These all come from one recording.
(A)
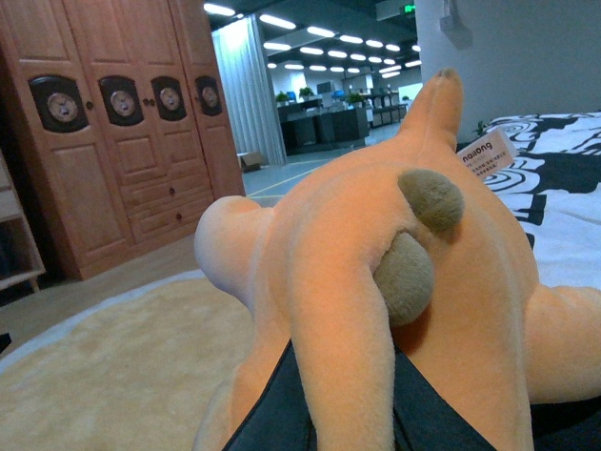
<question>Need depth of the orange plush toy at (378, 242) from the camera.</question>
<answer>3.2 inches or so.</answer>
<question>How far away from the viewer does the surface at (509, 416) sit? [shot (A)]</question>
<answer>It's 3.8 inches away.</answer>
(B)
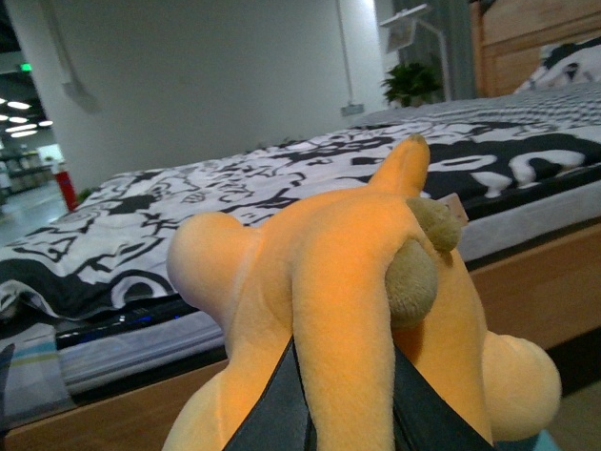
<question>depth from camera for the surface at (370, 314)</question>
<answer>2.9 inches from the camera.</answer>
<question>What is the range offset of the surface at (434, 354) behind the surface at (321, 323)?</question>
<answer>1.4 inches more distance.</answer>
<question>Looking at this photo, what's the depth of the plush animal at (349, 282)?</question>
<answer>Somewhere near 3.0 inches.</answer>
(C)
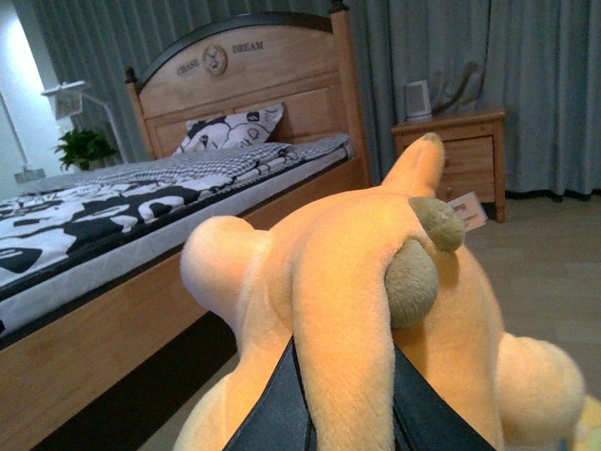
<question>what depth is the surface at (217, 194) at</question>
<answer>I'd estimate 34.4 inches.</answer>
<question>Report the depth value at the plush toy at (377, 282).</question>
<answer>I'd estimate 3.1 inches.</answer>
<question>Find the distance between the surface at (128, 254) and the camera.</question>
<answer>27.6 inches, roughly.</answer>
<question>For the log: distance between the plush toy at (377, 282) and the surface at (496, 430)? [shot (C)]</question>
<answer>About 3.0 inches apart.</answer>
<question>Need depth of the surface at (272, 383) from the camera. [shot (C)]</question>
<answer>Roughly 3.0 inches from the viewpoint.</answer>
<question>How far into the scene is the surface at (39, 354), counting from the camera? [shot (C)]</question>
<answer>It's 22.0 inches away.</answer>
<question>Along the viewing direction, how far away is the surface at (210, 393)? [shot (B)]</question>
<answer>Around 4.6 inches.</answer>
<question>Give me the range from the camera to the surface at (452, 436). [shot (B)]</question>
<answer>Estimated at 2.4 inches.</answer>
